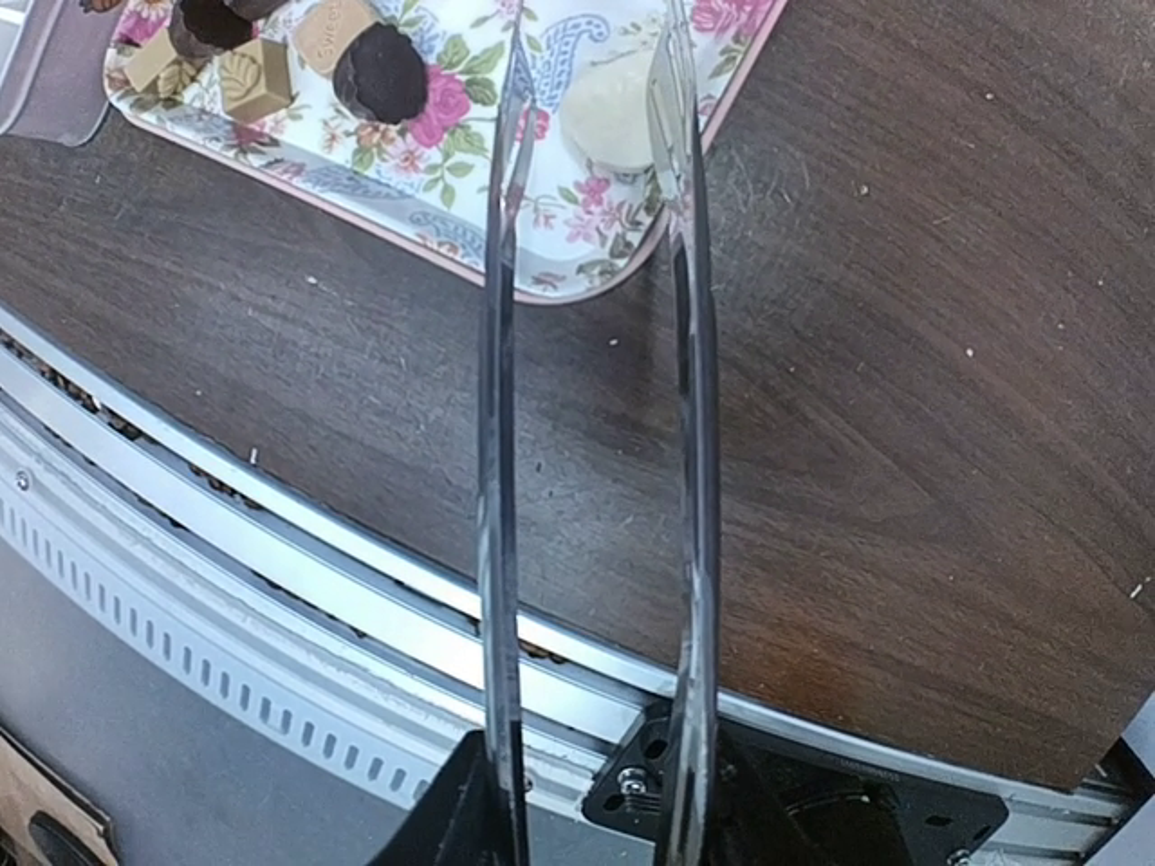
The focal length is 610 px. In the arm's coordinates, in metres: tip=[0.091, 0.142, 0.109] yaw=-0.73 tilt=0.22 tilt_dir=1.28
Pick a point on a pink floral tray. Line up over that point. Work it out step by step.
Pink floral tray: pixel (406, 181)
Where the gripper would land: (625, 530)
Offset right in the image ~ -0.063 m
Offset up in the image ~ 0.110 m
Image right, in the arm's axes = (cos(yaw), sin(yaw)) = (cos(-0.73), sin(-0.73)) = (0.745, -0.667)
Image up, in the arm's axes = (-sin(yaw), cos(yaw)) = (0.667, 0.745)
Move = offset right * image right + offset up * image up = -0.063 * (0.745, -0.667) + 0.110 * (0.667, 0.745) = (0.026, 0.124) m
New position = tip + move = (0.091, 0.142) + (0.026, 0.124) = (0.117, 0.266) m
Length of the move = sqrt(0.026**2 + 0.124**2) = 0.127 m
Lined up to begin with (within 0.02 m)? 0.127 >= 0.02, so no
